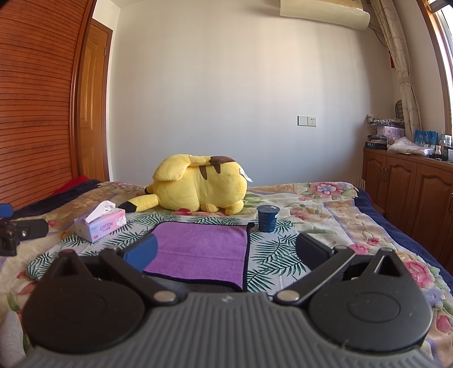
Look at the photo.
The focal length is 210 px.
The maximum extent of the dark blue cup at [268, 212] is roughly 0.08 metres.
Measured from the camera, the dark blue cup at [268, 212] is 0.56 metres away.
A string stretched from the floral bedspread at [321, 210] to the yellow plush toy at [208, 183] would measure 0.46 metres.
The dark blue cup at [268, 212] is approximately 0.05 metres in width.
